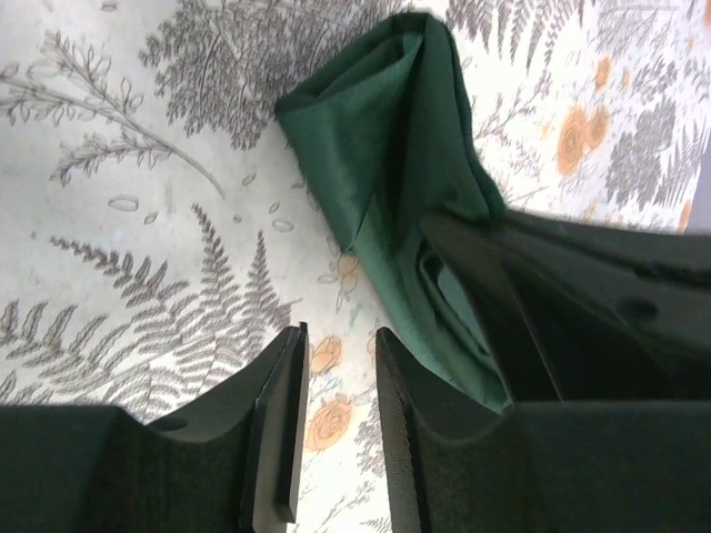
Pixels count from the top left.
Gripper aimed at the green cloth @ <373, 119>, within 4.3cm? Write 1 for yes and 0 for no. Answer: 1
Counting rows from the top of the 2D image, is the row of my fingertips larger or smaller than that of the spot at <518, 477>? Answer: smaller
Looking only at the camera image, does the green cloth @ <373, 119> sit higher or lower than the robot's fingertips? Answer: higher
